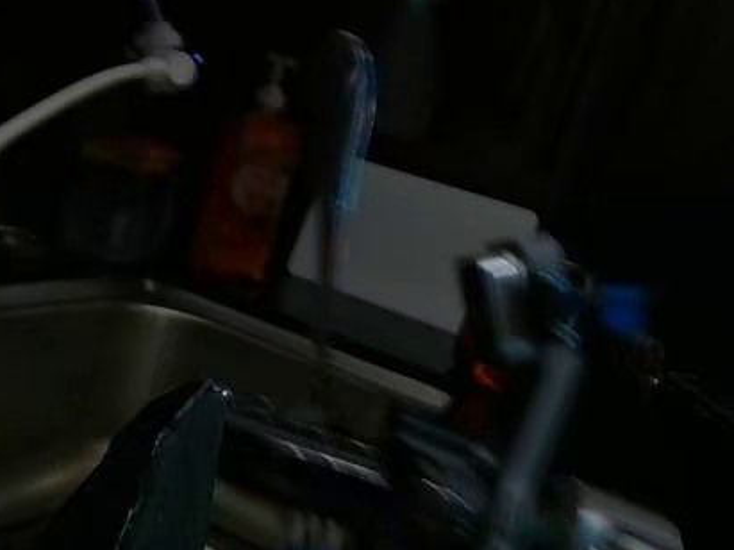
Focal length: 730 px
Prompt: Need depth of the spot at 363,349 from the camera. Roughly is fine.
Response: Around 785 mm

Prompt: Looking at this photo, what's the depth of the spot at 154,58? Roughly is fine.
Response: Around 637 mm

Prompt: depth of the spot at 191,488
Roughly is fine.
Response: Around 91 mm

